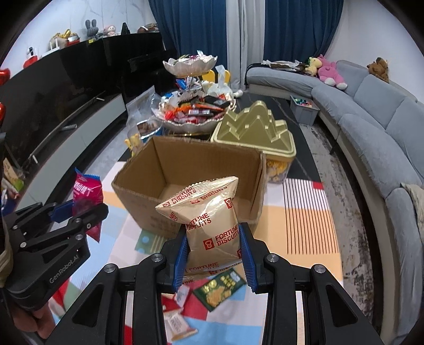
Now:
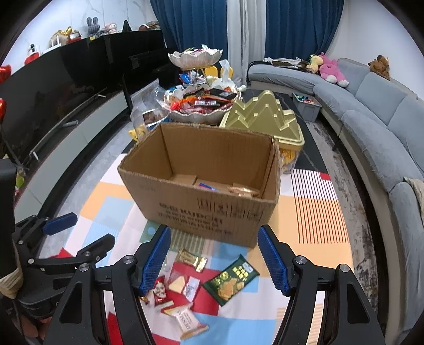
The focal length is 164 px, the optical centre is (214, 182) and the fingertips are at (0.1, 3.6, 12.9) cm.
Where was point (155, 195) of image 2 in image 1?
[146, 210]
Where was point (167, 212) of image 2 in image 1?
[158, 225]
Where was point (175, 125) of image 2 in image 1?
[167, 139]
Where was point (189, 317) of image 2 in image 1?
[179, 321]
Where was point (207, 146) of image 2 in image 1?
[198, 160]
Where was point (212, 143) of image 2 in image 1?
[203, 157]
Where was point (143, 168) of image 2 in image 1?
[135, 182]
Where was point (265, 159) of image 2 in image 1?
[254, 172]
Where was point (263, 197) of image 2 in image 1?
[252, 208]
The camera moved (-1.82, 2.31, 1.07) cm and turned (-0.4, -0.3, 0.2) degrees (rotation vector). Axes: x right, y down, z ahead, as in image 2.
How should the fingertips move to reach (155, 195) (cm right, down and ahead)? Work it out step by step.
In image 1: (146, 210)
Lens distortion: too large to triangulate
Estimated depth ≈ 22.8 cm
Right of the camera ≈ -8.7 cm
Down from the camera ≈ 1.8 cm
Offset = (right, down, depth) − fingertips = (-8.7, 1.8, 22.8) − (0.1, 3.6, 12.9) = (-8.8, -1.8, 9.9) cm
If I closed now, would that point be between the fingertips? no
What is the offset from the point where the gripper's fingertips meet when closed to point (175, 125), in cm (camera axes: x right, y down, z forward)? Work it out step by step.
In image 1: (167, 139)
Lens distortion: too large to triangulate
Estimated depth ≈ 30.3 cm
Right of the camera ≈ -7.6 cm
Down from the camera ≈ -11.3 cm
Offset = (right, down, depth) − fingertips = (-7.6, -11.3, 30.3) − (0.1, 3.6, 12.9) = (-7.7, -14.9, 17.4) cm
If I closed now, would that point be between the fingertips? no
